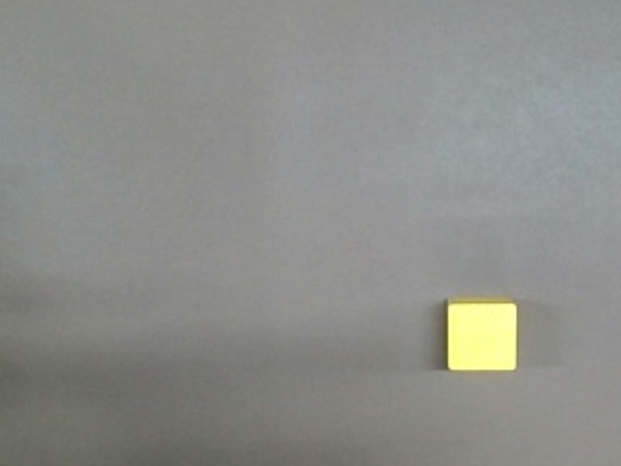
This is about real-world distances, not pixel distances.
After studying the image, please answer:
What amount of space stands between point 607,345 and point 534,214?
0.12 meters

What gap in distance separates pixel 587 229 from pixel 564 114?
9.1cm

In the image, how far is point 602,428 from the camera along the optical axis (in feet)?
2.07

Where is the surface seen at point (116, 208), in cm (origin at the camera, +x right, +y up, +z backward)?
(-14.9, 1.7, -68.8)

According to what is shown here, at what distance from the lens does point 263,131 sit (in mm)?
668

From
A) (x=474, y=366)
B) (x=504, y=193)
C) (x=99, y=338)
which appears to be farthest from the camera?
(x=99, y=338)

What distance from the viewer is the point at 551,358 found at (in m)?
0.64

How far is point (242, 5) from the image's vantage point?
668 mm

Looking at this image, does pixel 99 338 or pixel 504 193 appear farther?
pixel 99 338

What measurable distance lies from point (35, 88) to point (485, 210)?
359mm

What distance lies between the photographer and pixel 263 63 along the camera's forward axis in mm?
667

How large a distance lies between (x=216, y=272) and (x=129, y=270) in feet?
0.23

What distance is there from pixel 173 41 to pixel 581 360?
0.40 meters

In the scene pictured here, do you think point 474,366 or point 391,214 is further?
point 391,214

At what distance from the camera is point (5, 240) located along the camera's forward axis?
0.70 metres

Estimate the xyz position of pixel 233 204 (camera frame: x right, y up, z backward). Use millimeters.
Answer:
(-58, 21, -674)

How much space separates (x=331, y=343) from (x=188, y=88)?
224 mm

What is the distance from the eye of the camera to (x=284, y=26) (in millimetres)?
663

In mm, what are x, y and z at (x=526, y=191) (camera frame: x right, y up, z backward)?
(168, 33, -638)

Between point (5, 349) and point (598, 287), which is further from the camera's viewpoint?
point (5, 349)

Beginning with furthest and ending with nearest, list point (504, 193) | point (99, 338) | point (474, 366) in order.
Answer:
1. point (99, 338)
2. point (504, 193)
3. point (474, 366)

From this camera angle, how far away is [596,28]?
2.055 feet

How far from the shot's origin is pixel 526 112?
63.6 cm
